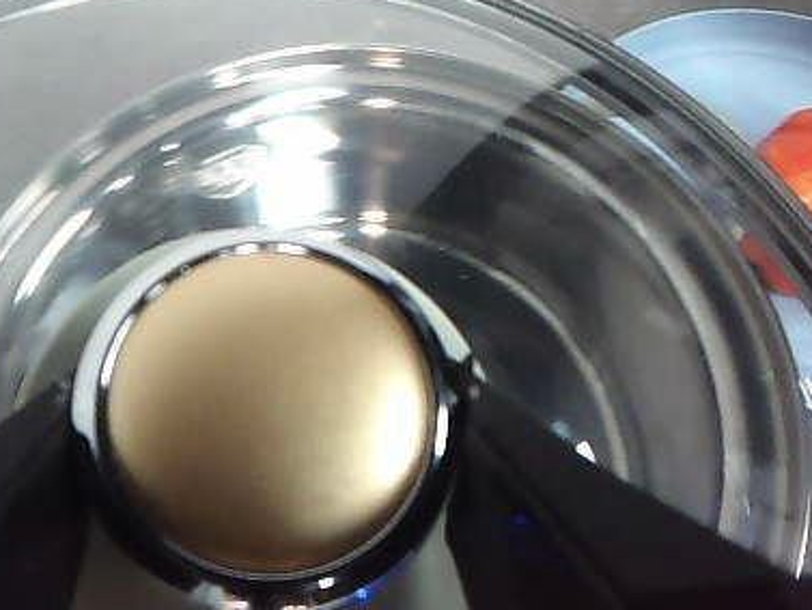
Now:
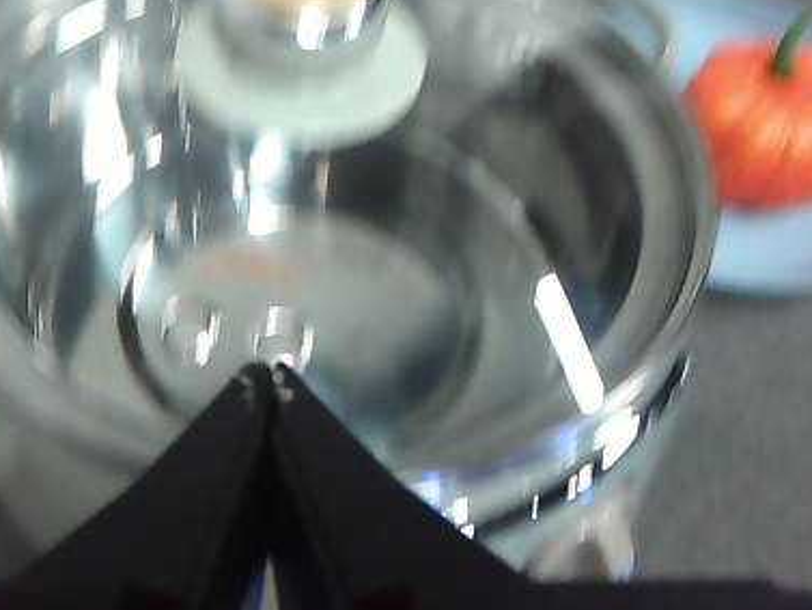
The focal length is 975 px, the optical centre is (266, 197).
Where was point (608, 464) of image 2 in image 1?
out of view
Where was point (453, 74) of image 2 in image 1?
hidden
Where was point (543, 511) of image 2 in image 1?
out of view
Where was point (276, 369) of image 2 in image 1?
on the gripper
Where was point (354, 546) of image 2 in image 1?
on the gripper
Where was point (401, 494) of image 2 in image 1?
on the gripper
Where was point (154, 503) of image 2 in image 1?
on the gripper
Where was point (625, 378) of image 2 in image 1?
out of view
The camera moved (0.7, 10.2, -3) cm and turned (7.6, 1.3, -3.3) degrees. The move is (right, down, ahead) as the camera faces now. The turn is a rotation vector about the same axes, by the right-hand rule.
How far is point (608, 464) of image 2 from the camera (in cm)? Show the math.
Match in image 1: out of view, so can't triangulate
Depth ≈ 24.4 cm
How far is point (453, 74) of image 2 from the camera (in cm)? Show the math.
Match in image 1: hidden, so can't triangulate
Depth ≈ 37.6 cm
